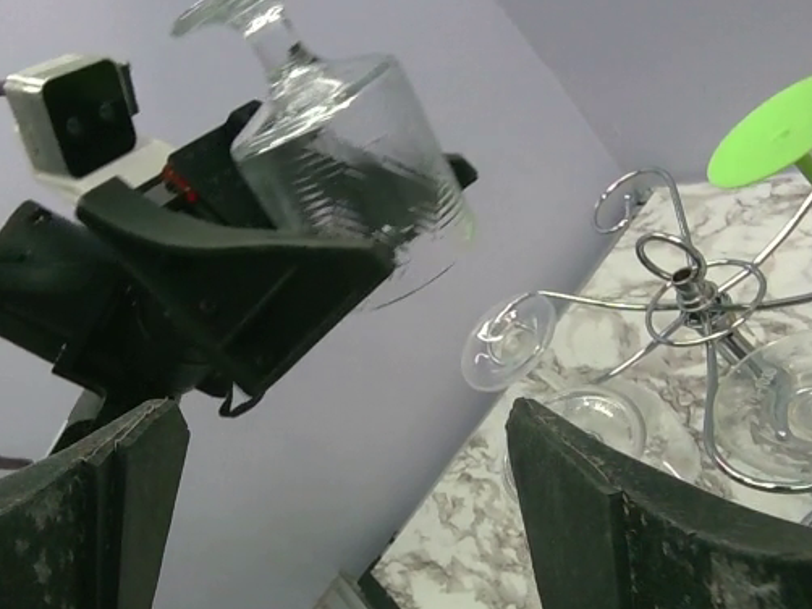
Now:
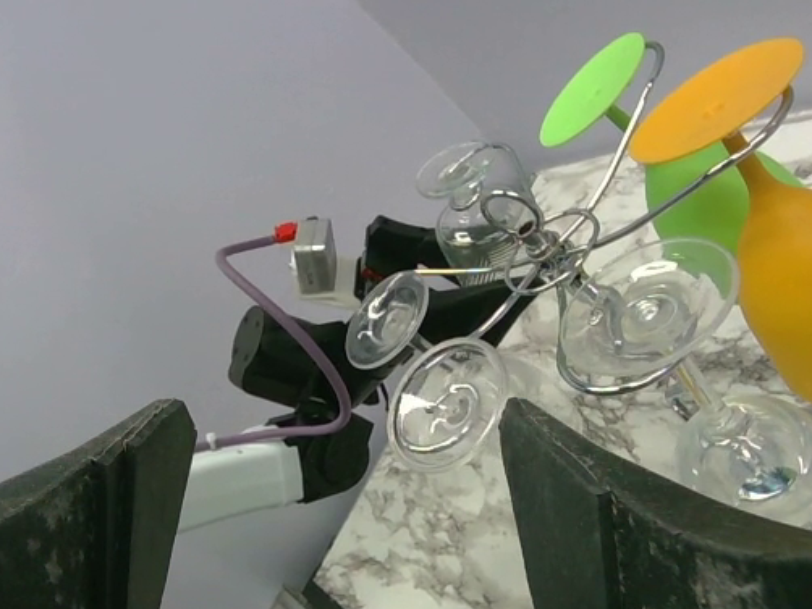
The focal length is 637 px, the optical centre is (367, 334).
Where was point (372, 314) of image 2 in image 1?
[491, 335]
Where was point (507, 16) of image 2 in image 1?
[649, 24]
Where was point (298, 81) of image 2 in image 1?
[420, 71]
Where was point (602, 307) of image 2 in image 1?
[767, 388]
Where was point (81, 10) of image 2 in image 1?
out of view
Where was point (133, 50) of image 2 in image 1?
hidden
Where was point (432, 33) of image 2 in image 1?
[564, 33]
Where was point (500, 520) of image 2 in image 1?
hidden
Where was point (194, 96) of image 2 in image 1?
hidden
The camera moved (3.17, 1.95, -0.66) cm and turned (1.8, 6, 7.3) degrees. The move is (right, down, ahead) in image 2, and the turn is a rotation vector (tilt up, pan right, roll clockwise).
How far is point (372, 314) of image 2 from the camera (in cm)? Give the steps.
Same point in image 1: (491, 335)
Lens distortion: small
Corrected for the turn = (491, 335) rotated by (-1.8, -6, -7.3) degrees = (423, 343)
Shift in x = 423 - 372 = 51 px
Pixels from centre = 423 - 367 = 56 px
Depth = (focal length * move right - pixels from centre * move ahead) / shift = (637 * 3.17 - 56 * (-0.66)) / 51 = (2019.29 - (-36.96)) / 51 = 2056.25 / 51 = 40.3 cm
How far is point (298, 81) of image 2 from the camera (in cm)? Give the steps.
Same point in image 1: (420, 71)
Lens distortion: small
Corrected for the turn = (420, 71) rotated by (-1.8, -6, -7.3) degrees = (321, 94)
Shift in x = 321 - 298 = 23 px
Pixels from centre = 321 - 367 = -46 px
Depth = (focal length * move right - pixels from centre * move ahead) / shift = (637 * 3.17 - (-46) * (-0.66)) / 23 = (2019.29 - 30.36) / 23 = 1988.93 / 23 = 86.5 cm
